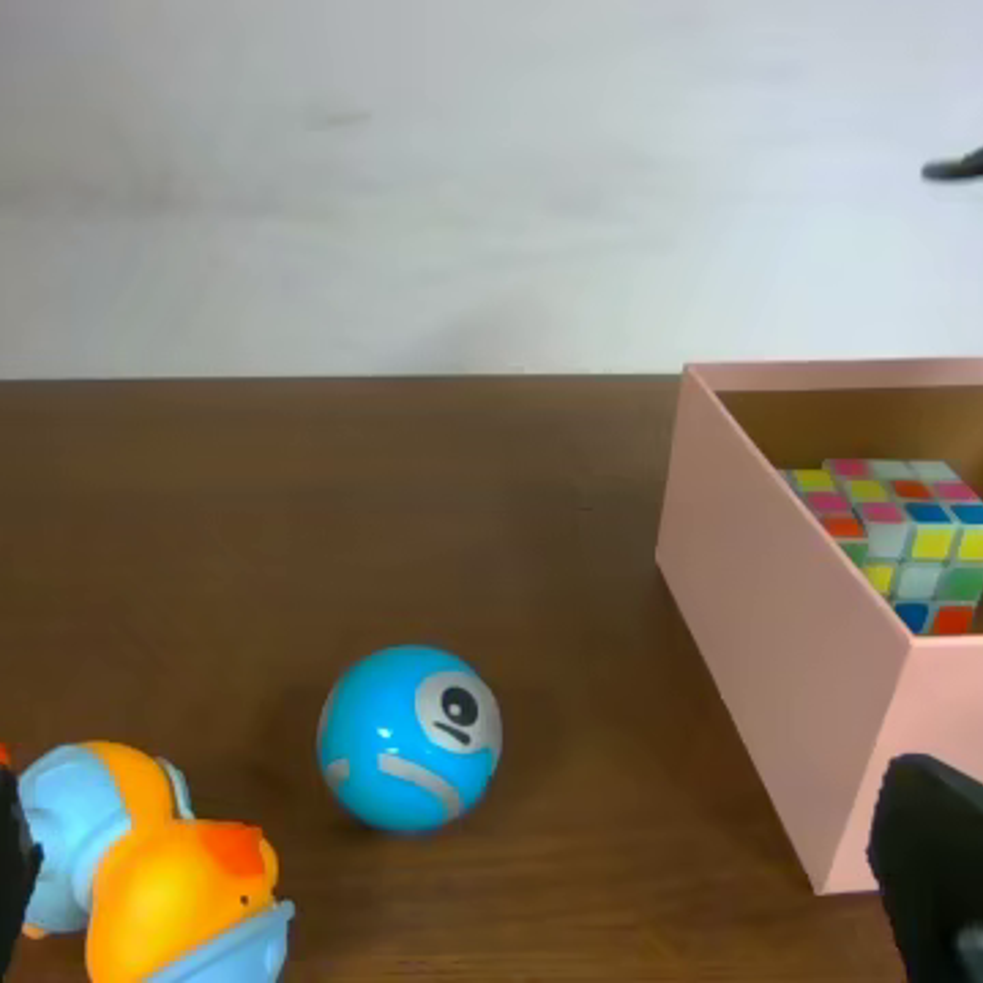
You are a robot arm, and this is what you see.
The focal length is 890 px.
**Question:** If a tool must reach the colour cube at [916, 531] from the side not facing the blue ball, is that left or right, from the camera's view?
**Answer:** right

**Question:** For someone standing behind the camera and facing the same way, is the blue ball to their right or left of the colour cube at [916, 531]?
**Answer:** left

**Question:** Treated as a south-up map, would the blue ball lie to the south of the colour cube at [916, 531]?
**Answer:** no

